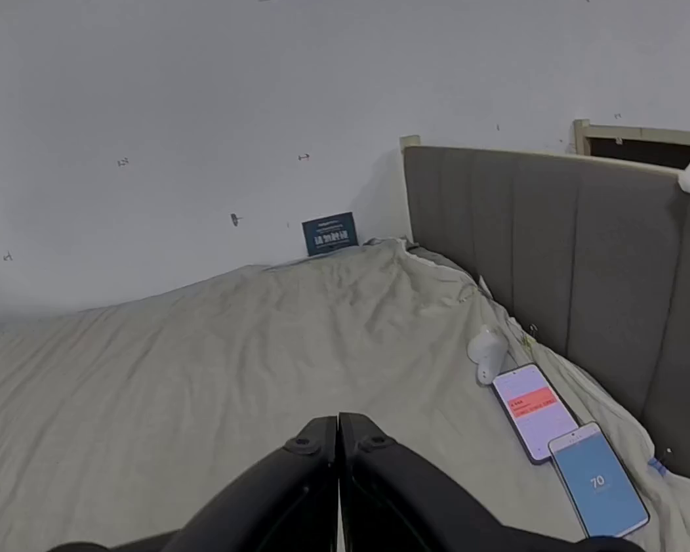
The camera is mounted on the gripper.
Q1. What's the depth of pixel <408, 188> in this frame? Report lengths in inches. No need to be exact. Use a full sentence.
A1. Pixel <408, 188> has a depth from the camera of 44 in.

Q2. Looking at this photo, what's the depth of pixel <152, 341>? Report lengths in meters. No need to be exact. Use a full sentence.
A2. From where the picture was taken, pixel <152, 341> is about 0.82 m away.

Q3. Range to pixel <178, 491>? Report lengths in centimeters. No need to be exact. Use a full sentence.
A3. Seen from the camera, pixel <178, 491> lies at a depth of 41 cm.

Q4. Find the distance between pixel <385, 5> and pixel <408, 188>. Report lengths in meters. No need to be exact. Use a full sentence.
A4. The actual distance between pixel <385, 5> and pixel <408, 188> is close to 0.65 m.

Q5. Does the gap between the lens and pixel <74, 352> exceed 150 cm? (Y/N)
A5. N

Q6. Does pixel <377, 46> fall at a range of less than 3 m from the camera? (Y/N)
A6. Y

